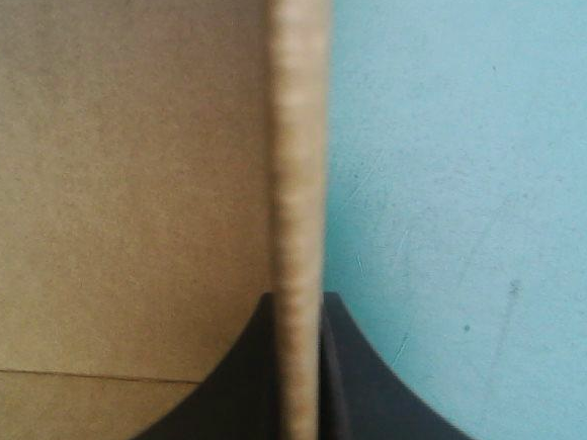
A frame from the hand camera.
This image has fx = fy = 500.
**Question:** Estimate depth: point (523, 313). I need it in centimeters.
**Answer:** 30.9cm

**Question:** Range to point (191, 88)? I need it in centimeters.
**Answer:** 15.2cm

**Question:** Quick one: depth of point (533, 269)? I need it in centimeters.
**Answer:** 31.3cm

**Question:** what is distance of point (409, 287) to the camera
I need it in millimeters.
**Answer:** 320mm

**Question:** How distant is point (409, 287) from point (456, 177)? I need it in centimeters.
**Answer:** 7.9cm

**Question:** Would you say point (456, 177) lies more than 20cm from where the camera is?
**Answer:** Yes

